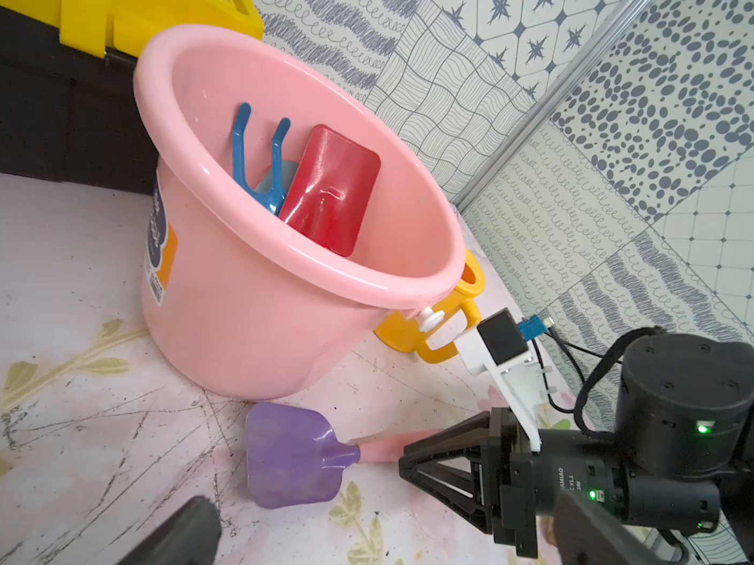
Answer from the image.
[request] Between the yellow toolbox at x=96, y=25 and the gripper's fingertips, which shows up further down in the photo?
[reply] In the photo, the gripper's fingertips appear further down.
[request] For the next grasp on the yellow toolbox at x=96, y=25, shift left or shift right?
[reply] Left, that's it.
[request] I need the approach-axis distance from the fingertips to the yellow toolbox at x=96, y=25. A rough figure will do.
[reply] Approx. 0.21 metres.
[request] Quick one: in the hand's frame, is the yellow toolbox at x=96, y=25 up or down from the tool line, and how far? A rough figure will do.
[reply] Move 0.14 metres up.
